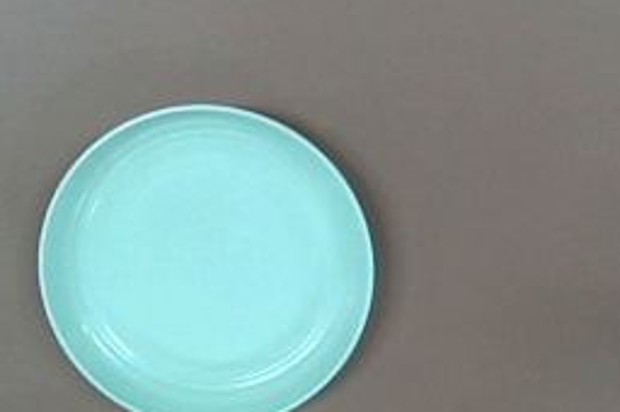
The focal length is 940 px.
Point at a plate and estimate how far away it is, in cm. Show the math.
Location: (204, 241)
Edge pixels: (39, 266), (371, 266)
Span in the image = 371 - 39 = 332 px
Physical span ≈ 19.9 cm
Distance = focal length × physical span / span in the image = 940 × 19.9 / 332 = 56.3 cm
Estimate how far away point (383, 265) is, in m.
0.58
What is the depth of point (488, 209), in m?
0.57
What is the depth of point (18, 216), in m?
0.58
